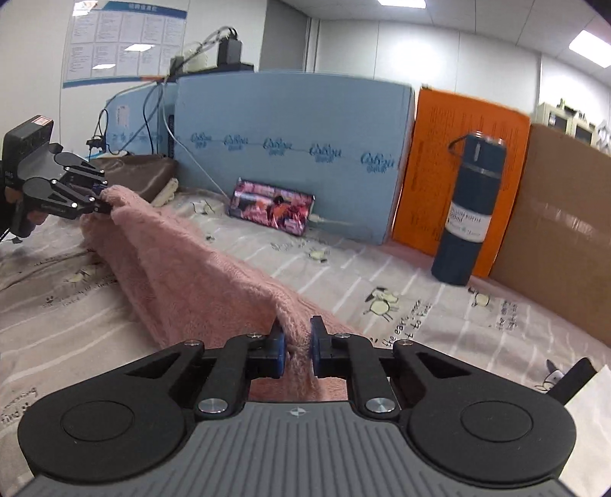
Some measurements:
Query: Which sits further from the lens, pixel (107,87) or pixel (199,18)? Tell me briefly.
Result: Pixel (199,18) lies farther out.
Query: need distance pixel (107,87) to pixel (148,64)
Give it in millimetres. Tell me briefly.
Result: They're about 443 mm apart.
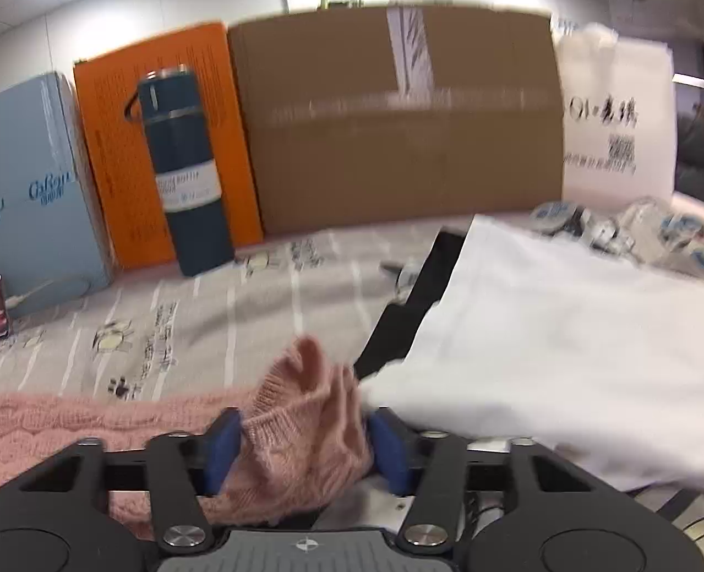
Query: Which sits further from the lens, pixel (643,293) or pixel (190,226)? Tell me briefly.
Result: Pixel (190,226) lies farther out.
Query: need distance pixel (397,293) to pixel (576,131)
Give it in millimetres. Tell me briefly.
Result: They're about 477 mm apart.
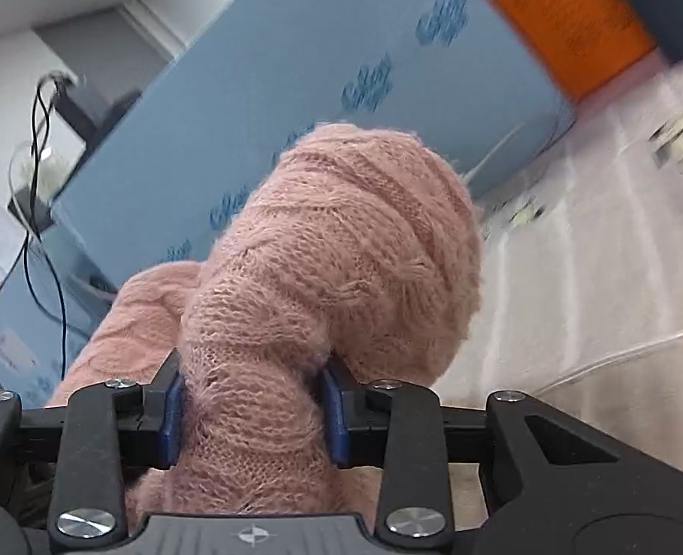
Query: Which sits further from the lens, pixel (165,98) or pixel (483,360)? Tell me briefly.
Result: Pixel (165,98) lies farther out.
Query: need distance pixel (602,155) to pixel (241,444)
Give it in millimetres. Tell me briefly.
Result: They're about 329 mm apart.
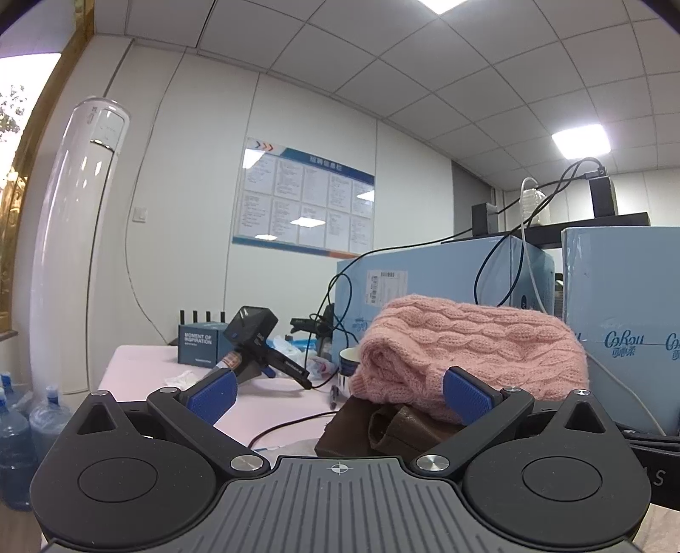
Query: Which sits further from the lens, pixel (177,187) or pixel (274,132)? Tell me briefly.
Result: Pixel (274,132) lies farther out.
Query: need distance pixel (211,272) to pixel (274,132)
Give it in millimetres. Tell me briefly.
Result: They're about 1137 mm apart.
